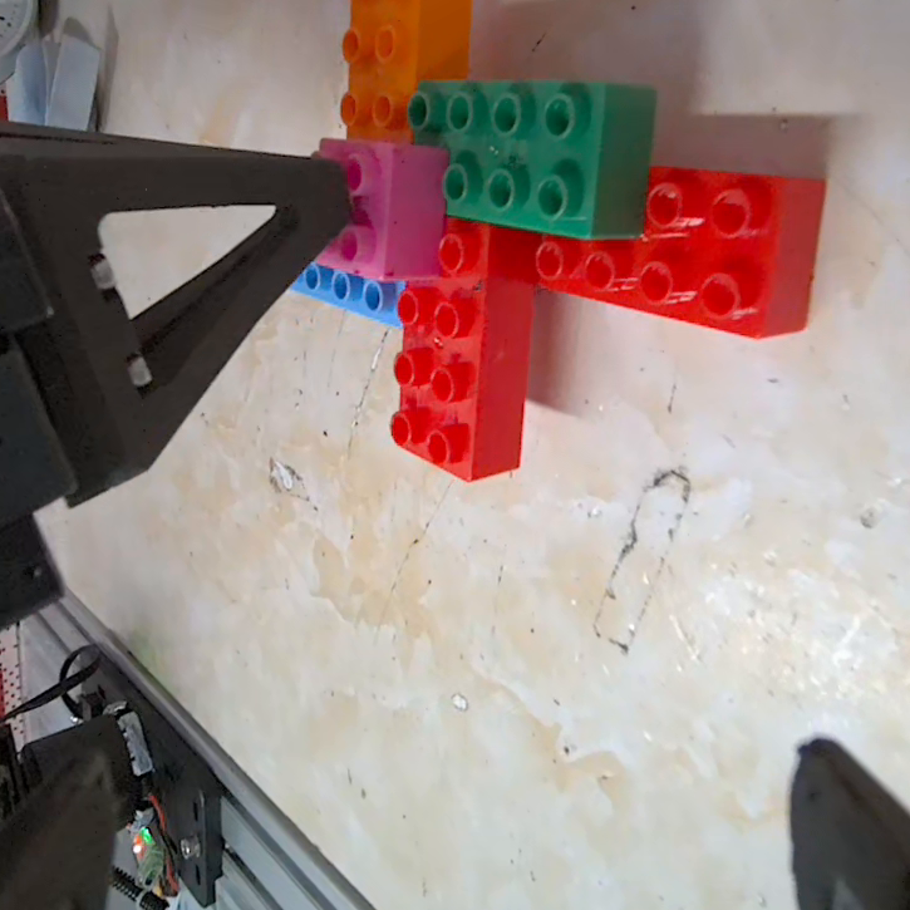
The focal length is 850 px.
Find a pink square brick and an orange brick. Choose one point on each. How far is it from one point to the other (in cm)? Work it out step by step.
Pink square brick: pixel (390, 236), depth ≈ 21.1 cm
Orange brick: pixel (407, 43), depth ≈ 22.4 cm
Difference in the image plane ≈ 4.9 cm
Depth difference = 22.4 - 21.1 = 1.3 cm
Straight-line distance = √(difference in the image plane² + depth difference²) = √(4.9² + 1.3²) = 5.1 cm
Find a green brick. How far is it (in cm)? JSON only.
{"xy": [549, 147], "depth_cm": 19.0}
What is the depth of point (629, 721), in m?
0.234
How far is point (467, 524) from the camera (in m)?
0.280
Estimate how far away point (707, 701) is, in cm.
21.5
